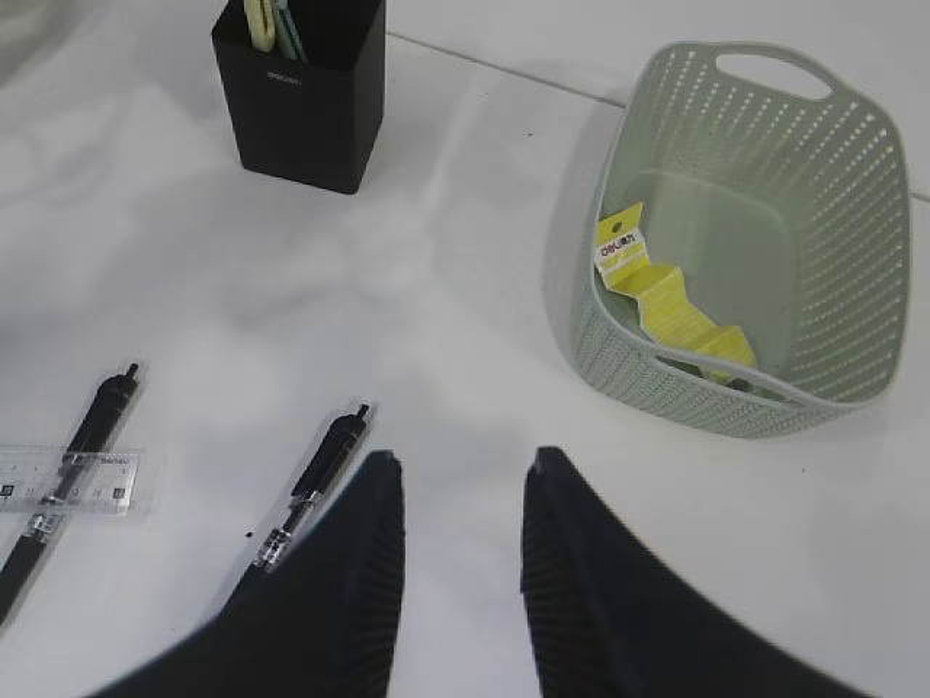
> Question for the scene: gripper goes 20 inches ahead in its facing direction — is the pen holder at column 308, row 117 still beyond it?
Nope.
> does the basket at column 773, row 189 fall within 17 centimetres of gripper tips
Nope.
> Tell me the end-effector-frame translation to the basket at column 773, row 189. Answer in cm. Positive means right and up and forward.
(21.2, -4.3, 35.9)
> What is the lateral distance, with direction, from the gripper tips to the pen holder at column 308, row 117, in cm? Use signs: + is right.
-7.7
